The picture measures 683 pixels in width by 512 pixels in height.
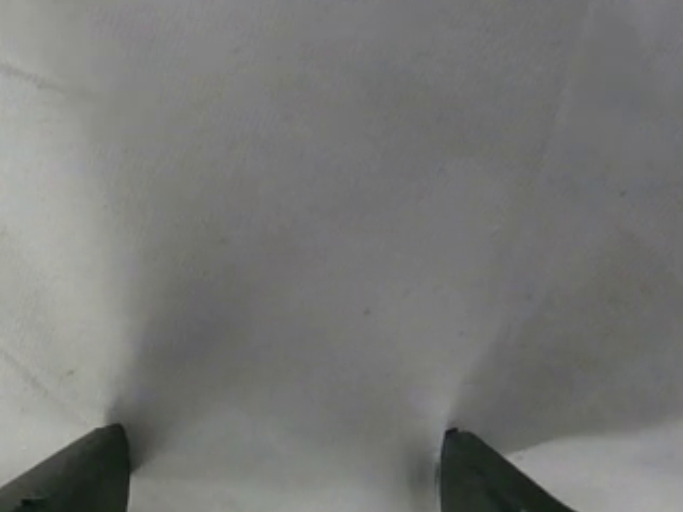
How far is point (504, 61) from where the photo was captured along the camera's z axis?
0.12 meters

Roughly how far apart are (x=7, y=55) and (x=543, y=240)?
0.265 ft

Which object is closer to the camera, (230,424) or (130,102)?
(130,102)

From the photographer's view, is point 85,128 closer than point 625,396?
Yes

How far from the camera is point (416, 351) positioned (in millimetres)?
138

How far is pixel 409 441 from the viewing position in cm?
14.6

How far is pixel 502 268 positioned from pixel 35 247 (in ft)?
0.23

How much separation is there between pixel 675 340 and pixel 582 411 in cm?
1.9

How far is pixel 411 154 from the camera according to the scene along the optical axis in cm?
12.4

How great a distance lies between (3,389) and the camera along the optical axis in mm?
139

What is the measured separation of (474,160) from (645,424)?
58mm

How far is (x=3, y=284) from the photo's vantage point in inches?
5.14

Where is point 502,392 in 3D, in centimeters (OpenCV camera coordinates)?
(2.7, 2.3, 14.2)

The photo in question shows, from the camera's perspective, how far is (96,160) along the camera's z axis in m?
0.12

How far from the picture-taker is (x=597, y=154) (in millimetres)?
125

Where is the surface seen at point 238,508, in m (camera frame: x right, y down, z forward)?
(-0.019, 0.046, 0.151)

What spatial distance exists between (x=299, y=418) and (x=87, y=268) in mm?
43

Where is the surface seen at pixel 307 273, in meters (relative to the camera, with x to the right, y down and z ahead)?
(-0.005, 0.003, 0.131)

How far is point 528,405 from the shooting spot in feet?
0.47

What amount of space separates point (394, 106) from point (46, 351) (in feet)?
0.22
